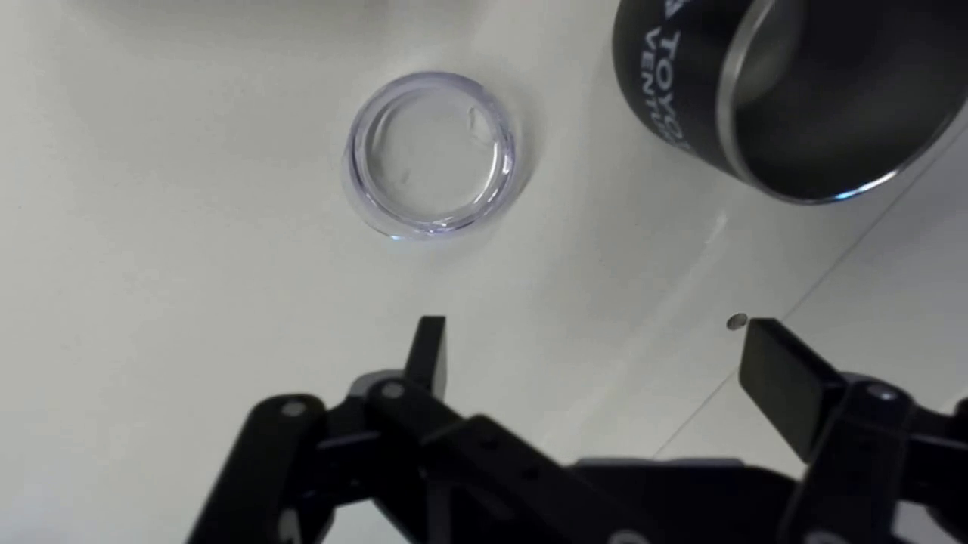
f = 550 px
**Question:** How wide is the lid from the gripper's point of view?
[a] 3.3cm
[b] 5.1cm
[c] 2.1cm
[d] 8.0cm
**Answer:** d

